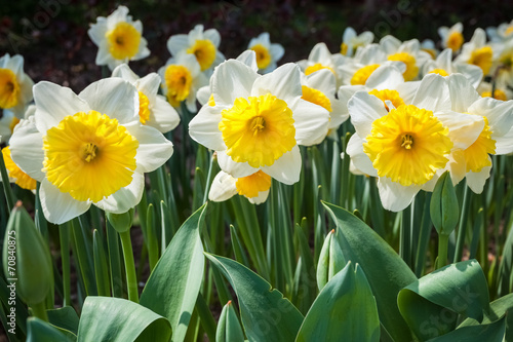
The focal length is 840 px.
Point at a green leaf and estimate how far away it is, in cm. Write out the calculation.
Pixel: (260, 304)
Edge pixels: (208, 254), (291, 340)
Size in pixels = √((291 - 208)² + (340 - 254)²) = 120 px
Physical size ≈ 6.9 cm
Distance = focal length · physical size / size in pixels = 840 · 6.9 / 120 = 48.3 cm
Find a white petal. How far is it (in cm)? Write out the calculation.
Pixel: (113, 99)
Edge pixels: (85, 88), (137, 108)
Size in pixels = √((137 - 85)² + (108 - 88)²) = 56 px
Physical size ≈ 3.3 cm
Distance = focal length · physical size / size in pixels = 840 · 3.3 / 56 = 49.5 cm
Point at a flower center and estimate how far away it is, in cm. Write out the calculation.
Pixel: (89, 156)
Edge pixels: (44, 151), (134, 160)
Size in pixels = √((134 - 44)² + (160 - 151)²) = 90 px
Physical size ≈ 5.2 cm
Distance = focal length · physical size / size in pixels = 840 · 5.2 / 90 = 48.5 cm
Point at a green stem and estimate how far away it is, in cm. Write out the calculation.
Pixel: (129, 266)
Edge pixels: (124, 231), (134, 302)
Size in pixels = √((134 - 124)² + (302 - 231)²) = 72 px
Physical size ≈ 4.4 cm
Distance = focal length · physical size / size in pixels = 840 · 4.4 / 72 = 51.3 cm
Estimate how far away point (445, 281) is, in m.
0.477
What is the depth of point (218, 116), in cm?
52.4
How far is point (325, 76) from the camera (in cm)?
62.0
